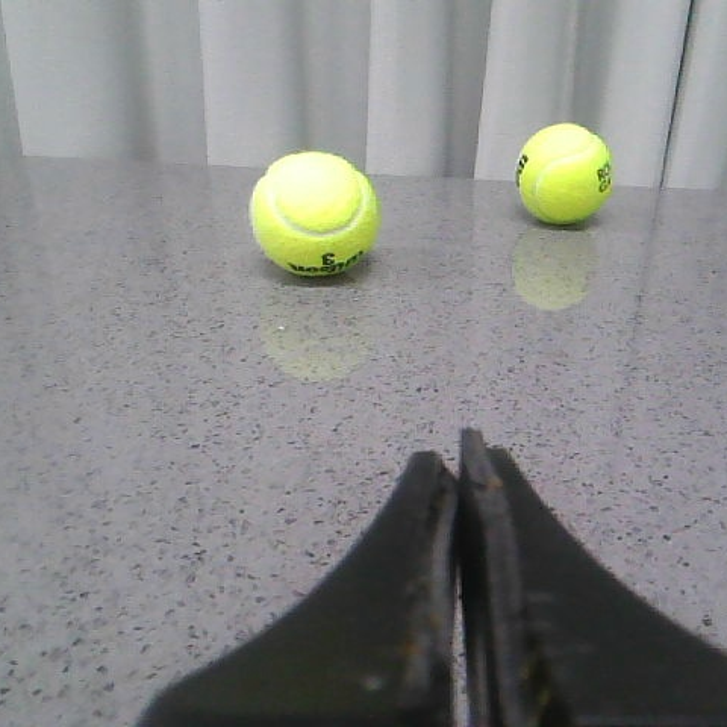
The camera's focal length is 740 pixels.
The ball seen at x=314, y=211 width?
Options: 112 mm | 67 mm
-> 67 mm
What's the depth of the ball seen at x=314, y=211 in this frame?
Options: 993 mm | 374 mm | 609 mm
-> 374 mm
